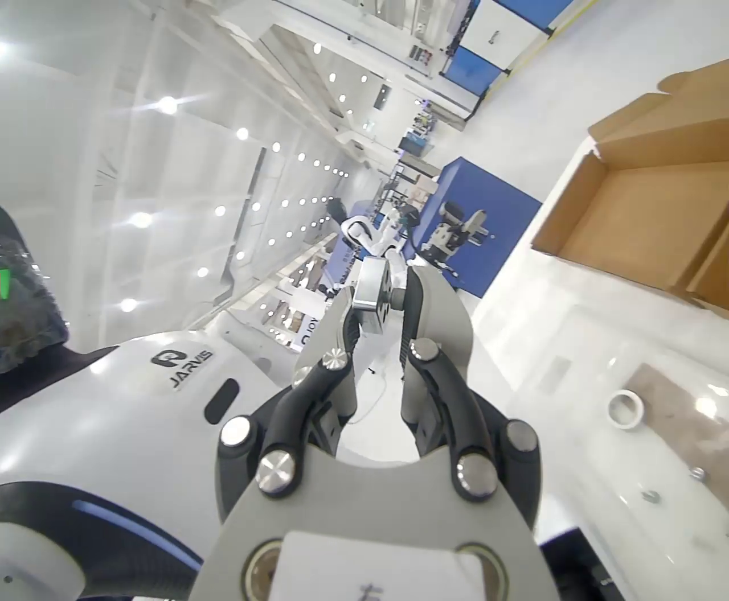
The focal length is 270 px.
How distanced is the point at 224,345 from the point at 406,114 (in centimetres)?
672.2

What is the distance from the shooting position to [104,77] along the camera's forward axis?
2.320 meters

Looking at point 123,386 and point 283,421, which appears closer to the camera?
point 283,421

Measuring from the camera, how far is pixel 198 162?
3.765 m

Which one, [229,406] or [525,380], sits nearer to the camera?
[229,406]

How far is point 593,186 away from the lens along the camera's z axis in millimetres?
551

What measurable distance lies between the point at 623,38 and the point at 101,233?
534.2 cm

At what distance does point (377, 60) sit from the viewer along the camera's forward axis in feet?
13.876

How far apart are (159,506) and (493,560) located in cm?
30.2

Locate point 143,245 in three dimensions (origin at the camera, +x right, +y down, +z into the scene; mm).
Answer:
(-3119, -518, 3499)

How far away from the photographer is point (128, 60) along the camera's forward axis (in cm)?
244.0

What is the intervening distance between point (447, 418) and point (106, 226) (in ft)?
14.165

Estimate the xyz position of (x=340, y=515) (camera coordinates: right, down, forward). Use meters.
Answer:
(-0.007, 0.046, 0.052)

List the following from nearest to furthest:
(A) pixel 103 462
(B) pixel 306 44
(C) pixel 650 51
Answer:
(A) pixel 103 462 < (C) pixel 650 51 < (B) pixel 306 44

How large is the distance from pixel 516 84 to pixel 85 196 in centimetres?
572.1

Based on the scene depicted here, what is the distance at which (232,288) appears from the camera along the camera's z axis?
558.8 cm

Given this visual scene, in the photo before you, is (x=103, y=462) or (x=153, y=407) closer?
(x=103, y=462)

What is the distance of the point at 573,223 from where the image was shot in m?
0.569

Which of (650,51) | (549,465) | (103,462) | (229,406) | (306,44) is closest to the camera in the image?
(103,462)

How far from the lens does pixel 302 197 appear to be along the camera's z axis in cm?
645.8

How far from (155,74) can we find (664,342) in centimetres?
438.6

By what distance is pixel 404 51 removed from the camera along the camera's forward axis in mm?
4337

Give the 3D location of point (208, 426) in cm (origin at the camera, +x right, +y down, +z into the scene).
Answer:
(-17.6, 15.1, 27.6)
